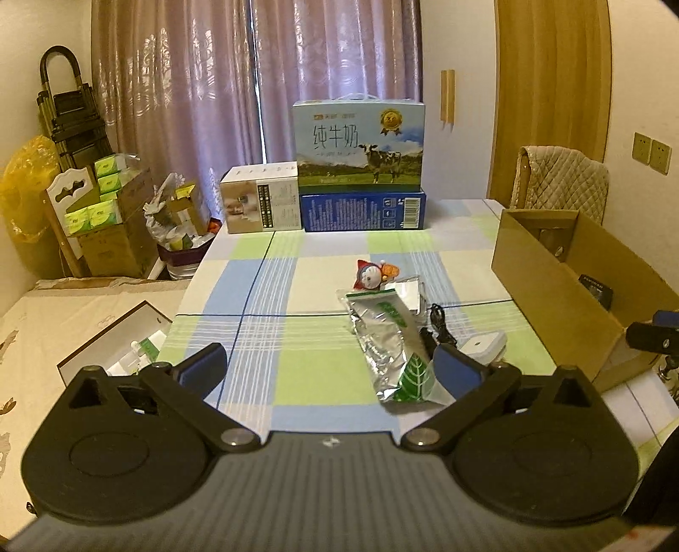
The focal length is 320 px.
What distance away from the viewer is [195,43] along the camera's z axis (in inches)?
48.77

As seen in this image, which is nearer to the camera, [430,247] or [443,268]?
[443,268]

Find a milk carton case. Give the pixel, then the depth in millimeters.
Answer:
[359, 145], 628 millimeters

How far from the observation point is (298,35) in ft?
4.172

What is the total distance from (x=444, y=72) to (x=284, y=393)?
1241 millimetres

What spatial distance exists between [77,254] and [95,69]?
4.046 ft

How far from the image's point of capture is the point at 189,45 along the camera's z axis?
1.243 m

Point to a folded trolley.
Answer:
[64, 111]

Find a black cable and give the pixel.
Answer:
(437,325)

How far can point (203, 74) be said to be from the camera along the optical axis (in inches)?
53.09

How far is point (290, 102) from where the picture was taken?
4.852 ft

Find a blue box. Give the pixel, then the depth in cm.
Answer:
(363,210), 70.6 cm

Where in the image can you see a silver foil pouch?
[388, 336]

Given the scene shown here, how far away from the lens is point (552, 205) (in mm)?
809

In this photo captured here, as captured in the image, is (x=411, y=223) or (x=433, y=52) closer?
(x=411, y=223)

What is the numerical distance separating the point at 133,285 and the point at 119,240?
190mm

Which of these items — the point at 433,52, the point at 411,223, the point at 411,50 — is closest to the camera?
the point at 411,223

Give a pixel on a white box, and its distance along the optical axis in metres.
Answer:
(261, 200), 0.701 metres

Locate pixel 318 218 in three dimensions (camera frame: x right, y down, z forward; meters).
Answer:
(-0.029, -0.118, 0.719)

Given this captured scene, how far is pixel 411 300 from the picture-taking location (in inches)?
18.58

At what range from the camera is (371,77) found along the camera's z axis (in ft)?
4.561

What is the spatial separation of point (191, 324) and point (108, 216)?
2.664ft

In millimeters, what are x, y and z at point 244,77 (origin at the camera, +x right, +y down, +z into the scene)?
(-440, -979, 1357)
